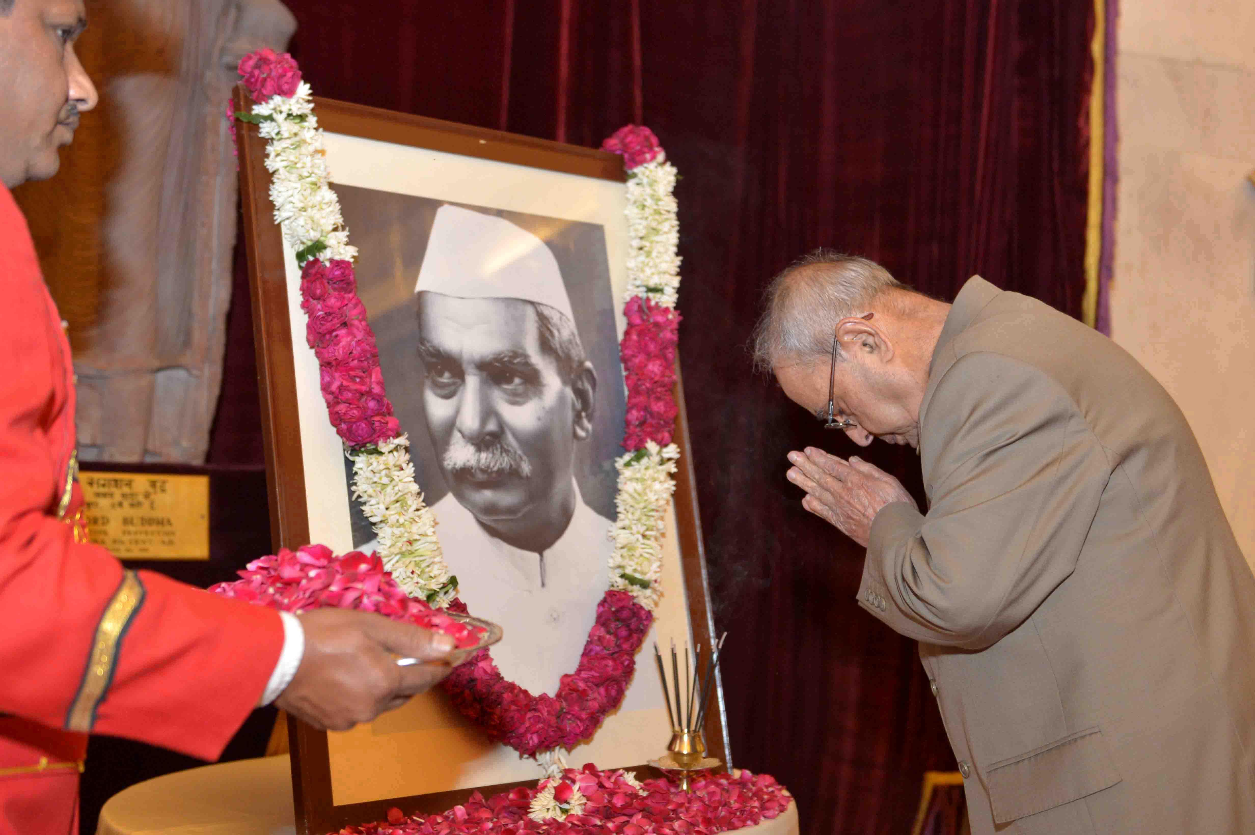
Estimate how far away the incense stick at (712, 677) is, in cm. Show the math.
Edge pixels: (718, 640), (703, 725)
Actual size ~ 23.4 cm
Size in pixels = sqrt((718 - 703)**2 + (725 - 640)**2) = 86 px
Focal length ~ 1120 px
Distance = focal length * actual size / size in pixels = 1120 * 23.4 / 86 = 304.7 cm
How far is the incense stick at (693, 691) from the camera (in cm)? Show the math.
Edge pixels: (688, 641), (689, 731)
Actual size ~ 24.8 cm
Size in pixels = sqrt((689 - 688)**2 + (731 - 641)**2) = 90 px
Distance = focal length * actual size / size in pixels = 1120 * 24.8 / 90 = 308.6 cm
